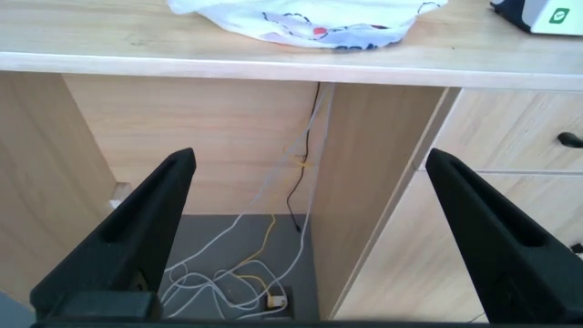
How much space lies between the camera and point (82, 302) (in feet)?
0.205

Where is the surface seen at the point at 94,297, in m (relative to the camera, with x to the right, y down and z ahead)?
(-0.040, 0.026, 0.063)

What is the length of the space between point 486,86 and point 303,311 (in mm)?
927

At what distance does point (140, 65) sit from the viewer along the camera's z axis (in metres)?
0.280

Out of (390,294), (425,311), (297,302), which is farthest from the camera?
(297,302)

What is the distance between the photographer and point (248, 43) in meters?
0.309

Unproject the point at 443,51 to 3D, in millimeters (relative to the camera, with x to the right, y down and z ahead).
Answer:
(171, -134, 327)

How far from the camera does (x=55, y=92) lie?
2.523 feet

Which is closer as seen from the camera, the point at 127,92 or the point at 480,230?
the point at 480,230

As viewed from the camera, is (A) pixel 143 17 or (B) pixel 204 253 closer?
(A) pixel 143 17

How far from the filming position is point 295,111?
883mm

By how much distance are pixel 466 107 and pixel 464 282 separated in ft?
1.697

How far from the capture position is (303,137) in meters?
0.951

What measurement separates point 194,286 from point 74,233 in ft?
1.359

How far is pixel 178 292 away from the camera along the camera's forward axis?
1050 millimetres

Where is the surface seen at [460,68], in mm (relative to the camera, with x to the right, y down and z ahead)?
(180, -109, 310)

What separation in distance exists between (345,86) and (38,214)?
0.799m

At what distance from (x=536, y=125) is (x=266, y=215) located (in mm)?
986

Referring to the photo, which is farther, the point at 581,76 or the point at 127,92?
the point at 127,92

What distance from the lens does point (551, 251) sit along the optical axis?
79mm

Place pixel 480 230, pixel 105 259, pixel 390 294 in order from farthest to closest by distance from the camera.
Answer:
pixel 390 294, pixel 480 230, pixel 105 259

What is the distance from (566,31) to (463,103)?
0.172 meters

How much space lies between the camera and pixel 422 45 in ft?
1.089
